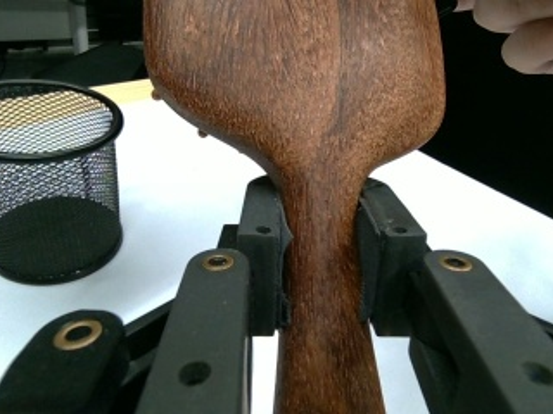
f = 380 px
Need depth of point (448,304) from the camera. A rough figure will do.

6 cm

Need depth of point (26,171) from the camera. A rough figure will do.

19 cm

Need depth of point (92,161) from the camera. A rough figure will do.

21 cm

